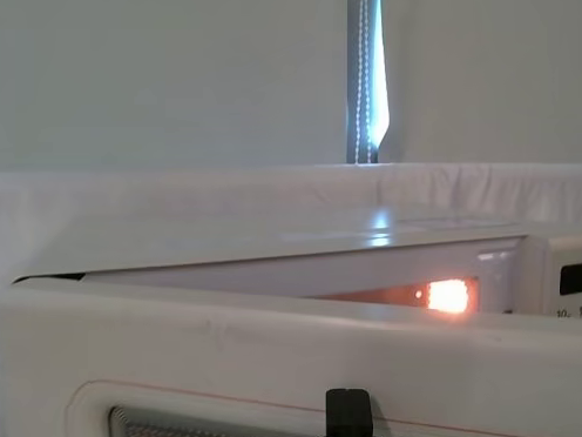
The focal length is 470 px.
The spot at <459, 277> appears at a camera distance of 315 mm.
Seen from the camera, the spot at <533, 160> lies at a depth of 1002 mm.
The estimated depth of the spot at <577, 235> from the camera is 354 mm.
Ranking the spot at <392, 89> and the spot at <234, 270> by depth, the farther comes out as the spot at <392, 89>.
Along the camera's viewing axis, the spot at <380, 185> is 664 mm out.
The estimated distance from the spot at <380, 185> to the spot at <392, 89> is 316 mm.
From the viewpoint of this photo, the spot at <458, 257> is 313 mm away.
